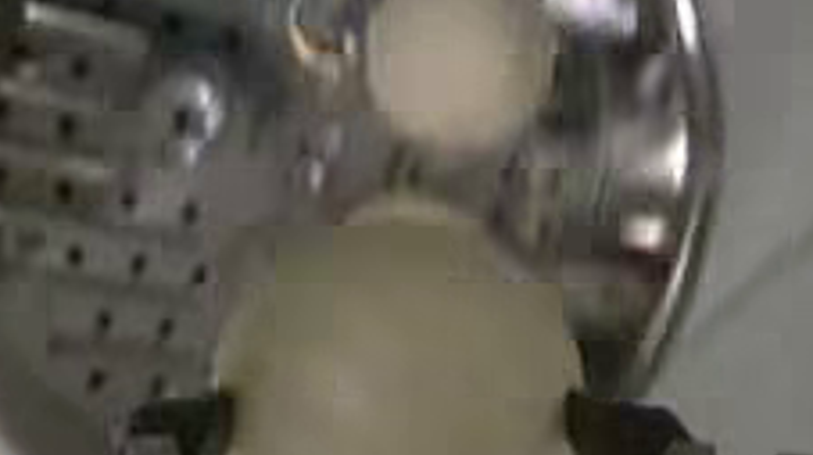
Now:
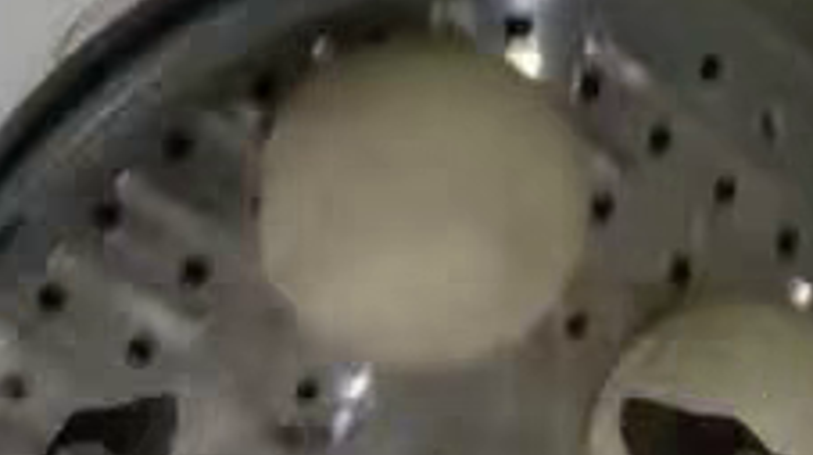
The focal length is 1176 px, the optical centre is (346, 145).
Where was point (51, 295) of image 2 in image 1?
out of view
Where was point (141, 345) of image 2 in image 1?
[60, 111]
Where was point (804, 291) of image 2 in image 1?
out of view
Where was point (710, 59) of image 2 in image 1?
out of view
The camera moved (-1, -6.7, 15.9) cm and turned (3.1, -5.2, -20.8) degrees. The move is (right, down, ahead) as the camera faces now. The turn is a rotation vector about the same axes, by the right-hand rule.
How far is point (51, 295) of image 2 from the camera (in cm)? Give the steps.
In image 1: out of view, so can't triangulate
Depth by eye ≈ 27.3 cm
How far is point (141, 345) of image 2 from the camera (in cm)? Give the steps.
In image 1: (60, 111)
Lens distortion: small
Without the rotation = (60, 111) rotated by (-3.1, 5.2, 20.8) degrees = (188, 95)
Shift in y = 95 - 345 = -250 px
Pixels from centre = 95 - 145 = -50 px
Depth = (focal length · move down - pixels from centre · move ahead) / shift = (1176 · (-6.7) - (-50) · 15.9) / (-250) = (-7879.2 - (-795)) / (-250) = -7084.2 / (-250) = 28.3 cm
